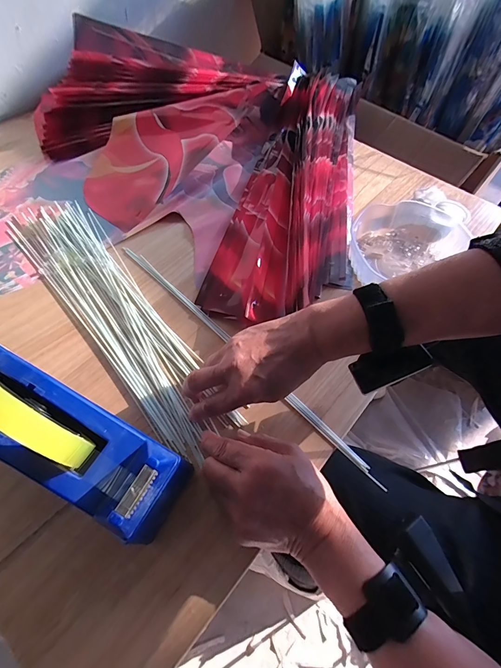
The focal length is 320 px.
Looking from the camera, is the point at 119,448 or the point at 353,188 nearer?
the point at 119,448

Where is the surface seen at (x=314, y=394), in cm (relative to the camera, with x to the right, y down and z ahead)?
(6.9, 6.5, 35.2)

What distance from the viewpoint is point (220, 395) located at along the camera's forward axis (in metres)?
0.292

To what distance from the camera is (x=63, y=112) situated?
58.2 centimetres

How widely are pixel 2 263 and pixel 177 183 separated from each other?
26.5 centimetres

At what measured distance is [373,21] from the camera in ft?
2.530

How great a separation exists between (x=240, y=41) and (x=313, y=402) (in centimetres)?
96.5

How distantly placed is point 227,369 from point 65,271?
28.1cm

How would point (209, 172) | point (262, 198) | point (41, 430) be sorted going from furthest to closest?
point (209, 172) → point (262, 198) → point (41, 430)

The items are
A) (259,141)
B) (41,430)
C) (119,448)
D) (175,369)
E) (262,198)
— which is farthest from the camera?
(259,141)

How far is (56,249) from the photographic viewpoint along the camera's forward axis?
43.7 centimetres

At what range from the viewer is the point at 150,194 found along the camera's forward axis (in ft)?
1.619

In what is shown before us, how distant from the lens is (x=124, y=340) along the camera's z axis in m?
0.375

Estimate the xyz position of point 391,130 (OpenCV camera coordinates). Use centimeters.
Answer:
(30.4, -43.9, 69.7)

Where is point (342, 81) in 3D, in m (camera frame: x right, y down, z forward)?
(0.187, -0.516, 0.661)

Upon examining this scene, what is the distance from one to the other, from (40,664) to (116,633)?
56mm

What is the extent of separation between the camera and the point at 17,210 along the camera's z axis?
47.6 cm

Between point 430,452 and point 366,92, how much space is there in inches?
36.73

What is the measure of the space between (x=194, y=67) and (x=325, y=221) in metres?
0.463

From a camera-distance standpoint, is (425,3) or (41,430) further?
(425,3)

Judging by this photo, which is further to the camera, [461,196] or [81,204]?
[461,196]

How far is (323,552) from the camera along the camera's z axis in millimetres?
254

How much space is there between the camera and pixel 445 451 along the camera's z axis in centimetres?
83.0
